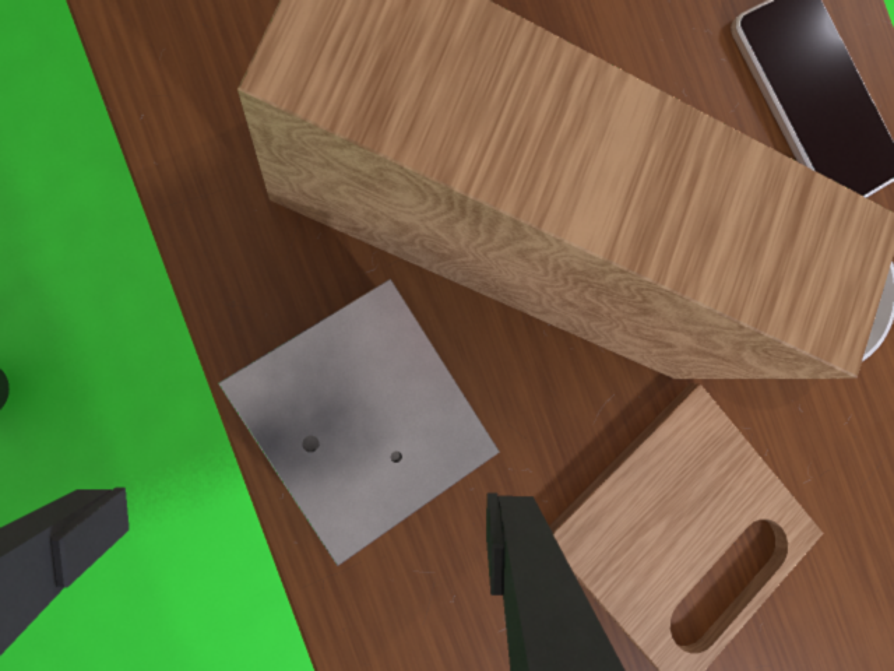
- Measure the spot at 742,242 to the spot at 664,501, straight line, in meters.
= 0.18
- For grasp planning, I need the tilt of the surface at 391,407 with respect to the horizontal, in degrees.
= 0
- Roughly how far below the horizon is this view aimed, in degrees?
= 78
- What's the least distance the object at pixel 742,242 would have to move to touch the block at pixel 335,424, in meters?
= 0.02
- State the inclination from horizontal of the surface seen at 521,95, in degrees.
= 0
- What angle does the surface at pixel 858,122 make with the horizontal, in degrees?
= 0
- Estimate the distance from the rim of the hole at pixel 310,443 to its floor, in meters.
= 0.01
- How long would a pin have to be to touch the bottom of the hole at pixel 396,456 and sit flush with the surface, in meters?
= 0.01
